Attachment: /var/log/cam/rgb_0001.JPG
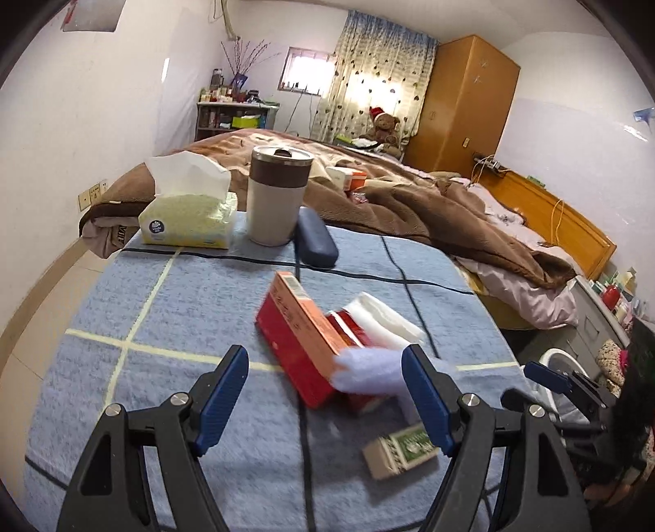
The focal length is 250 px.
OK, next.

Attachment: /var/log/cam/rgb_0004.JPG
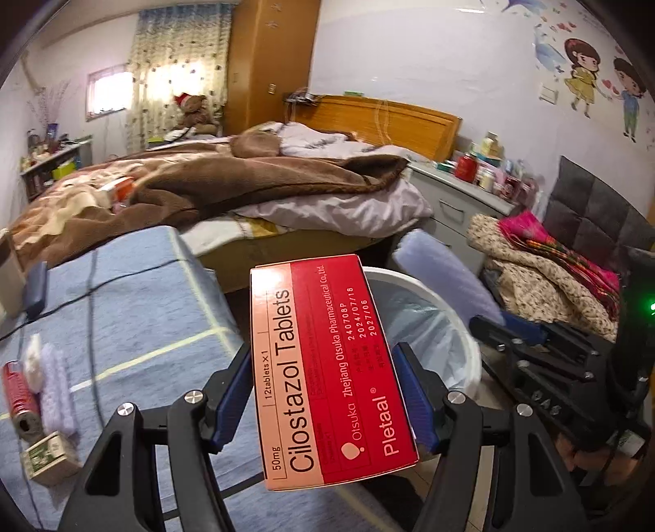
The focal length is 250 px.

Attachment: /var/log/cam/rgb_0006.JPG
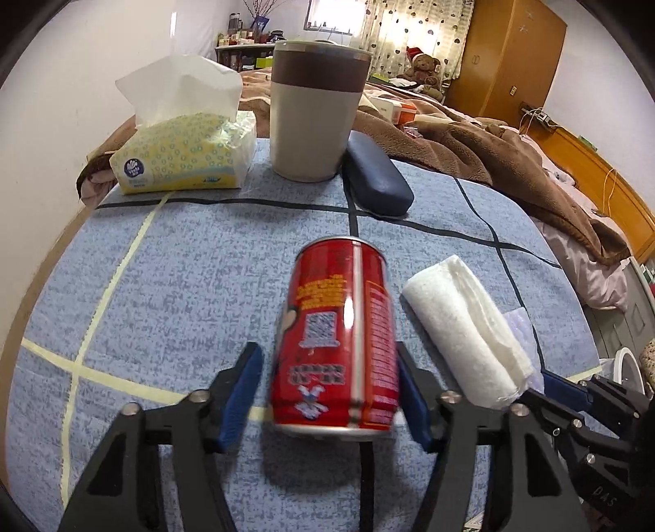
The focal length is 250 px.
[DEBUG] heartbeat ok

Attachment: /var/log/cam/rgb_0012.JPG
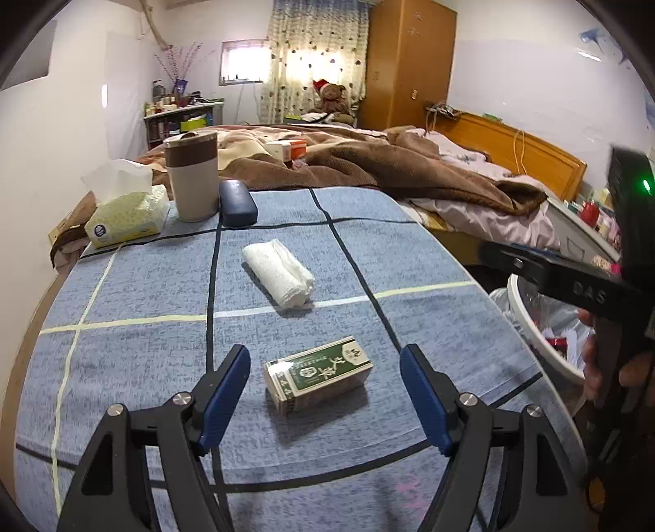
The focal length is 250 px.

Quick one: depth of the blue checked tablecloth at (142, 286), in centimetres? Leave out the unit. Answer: 23.7
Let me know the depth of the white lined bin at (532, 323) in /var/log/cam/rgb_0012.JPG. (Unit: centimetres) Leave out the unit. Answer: 23.6
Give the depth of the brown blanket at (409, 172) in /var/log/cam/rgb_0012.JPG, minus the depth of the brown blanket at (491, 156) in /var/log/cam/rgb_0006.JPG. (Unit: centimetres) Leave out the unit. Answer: 20.5
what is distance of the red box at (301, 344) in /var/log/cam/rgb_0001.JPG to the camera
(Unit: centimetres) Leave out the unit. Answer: 19.4
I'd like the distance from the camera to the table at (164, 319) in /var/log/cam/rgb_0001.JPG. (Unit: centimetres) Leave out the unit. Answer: 21.5
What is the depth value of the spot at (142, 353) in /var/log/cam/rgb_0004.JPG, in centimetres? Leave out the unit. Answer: 20.6
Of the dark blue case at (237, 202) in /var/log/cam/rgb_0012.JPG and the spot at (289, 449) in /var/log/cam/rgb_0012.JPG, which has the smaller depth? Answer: spot at (289, 449) in /var/log/cam/rgb_0012.JPG
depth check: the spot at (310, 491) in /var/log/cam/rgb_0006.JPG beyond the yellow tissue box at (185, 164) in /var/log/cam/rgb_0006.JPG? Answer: no
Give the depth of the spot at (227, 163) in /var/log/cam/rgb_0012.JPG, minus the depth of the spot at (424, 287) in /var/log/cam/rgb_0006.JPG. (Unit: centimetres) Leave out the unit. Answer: 53.6
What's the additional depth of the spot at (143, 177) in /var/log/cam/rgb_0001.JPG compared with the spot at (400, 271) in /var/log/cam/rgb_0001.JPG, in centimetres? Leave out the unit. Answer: 11.4
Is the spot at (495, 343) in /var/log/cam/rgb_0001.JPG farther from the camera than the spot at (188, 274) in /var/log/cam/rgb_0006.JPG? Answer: yes
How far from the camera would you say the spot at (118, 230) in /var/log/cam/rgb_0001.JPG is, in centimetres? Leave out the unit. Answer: 47.9
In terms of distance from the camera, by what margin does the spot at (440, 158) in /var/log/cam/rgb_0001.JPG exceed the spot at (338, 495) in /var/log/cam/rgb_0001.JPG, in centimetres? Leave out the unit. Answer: 162.7
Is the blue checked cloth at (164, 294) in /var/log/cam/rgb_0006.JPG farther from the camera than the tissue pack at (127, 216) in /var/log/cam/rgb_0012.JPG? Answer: no
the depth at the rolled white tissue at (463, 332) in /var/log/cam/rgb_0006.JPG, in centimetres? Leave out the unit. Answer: 12.8
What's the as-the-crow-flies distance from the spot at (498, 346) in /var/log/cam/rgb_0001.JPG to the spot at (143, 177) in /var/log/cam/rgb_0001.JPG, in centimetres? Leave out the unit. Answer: 84.4
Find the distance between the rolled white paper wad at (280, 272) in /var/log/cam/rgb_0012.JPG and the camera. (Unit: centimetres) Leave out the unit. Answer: 24.3
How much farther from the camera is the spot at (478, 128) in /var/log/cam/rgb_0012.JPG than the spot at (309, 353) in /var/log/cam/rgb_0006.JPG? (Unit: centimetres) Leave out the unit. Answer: 120.5
